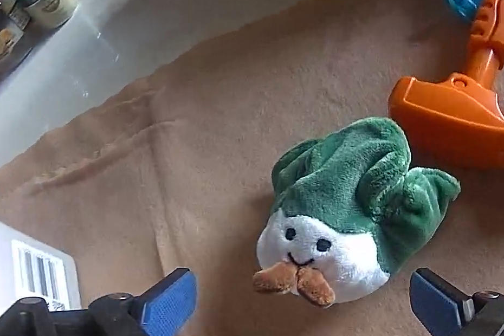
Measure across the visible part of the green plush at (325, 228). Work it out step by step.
True size: about 8.1 cm
Edges: (261, 292), (409, 145)
Size in pixels = sqrt((409 - 261)^2 + (292 - 145)^2) = 209 px
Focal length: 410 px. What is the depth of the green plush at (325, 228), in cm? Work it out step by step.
Depth = focal length * true size / size in pixels = 410 * 8.1 / 209 = 15.9 cm
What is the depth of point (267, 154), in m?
0.230
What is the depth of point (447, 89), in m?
0.180
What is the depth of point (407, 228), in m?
0.155
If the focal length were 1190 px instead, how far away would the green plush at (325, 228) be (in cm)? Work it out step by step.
Depth = focal length * true size / size in pixels = 1190 * 8.1 / 209 = 46.1 cm
